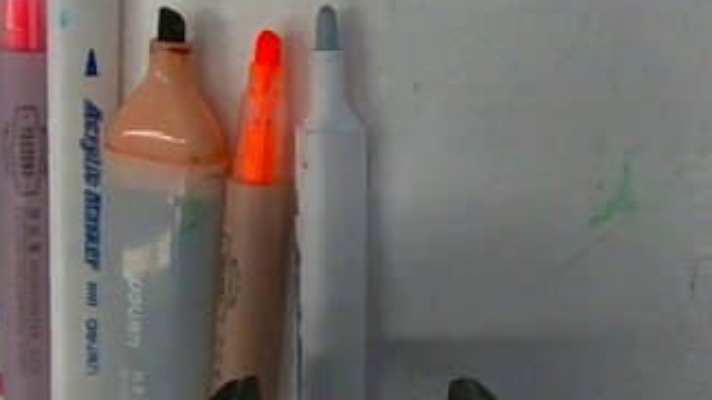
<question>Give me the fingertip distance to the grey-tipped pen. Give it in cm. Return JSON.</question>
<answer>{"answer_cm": 1.5}</answer>
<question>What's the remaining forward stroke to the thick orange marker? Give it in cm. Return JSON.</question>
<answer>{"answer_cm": 2.1}</answer>
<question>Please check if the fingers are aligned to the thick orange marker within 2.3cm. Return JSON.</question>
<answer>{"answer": false}</answer>
